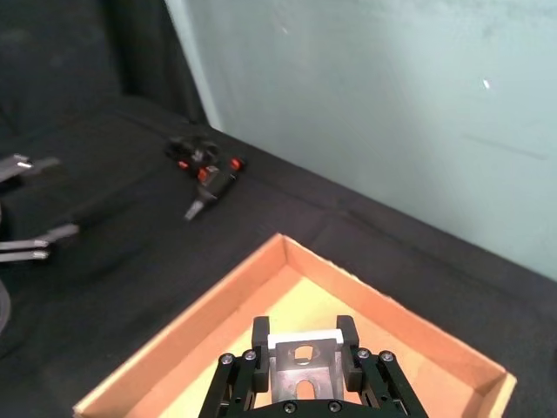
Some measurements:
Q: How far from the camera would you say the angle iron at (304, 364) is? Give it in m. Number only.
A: 0.151
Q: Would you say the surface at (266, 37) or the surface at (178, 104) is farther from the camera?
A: surface at (178, 104)
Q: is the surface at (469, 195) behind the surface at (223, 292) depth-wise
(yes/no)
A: Yes.
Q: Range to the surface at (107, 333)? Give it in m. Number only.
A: 0.307
